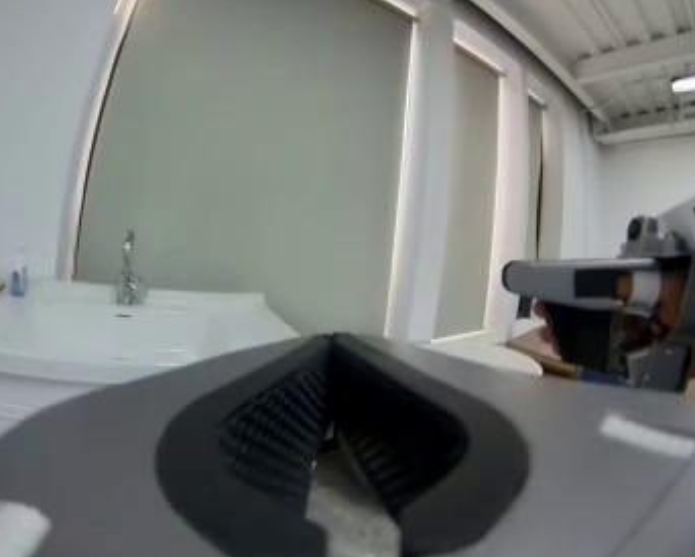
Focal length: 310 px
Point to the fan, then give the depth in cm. I can't see the fan here.
What distance separates the sink cabinet @ (74, 352) from the camera in cm? 75 centimeters or so.
Distance from camera: which is greater, point (557, 106) or point (299, 186)? Point (557, 106) sits farther back.
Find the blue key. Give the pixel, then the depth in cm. There isn't a blue key in this view.
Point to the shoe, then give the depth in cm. I don't see a shoe.
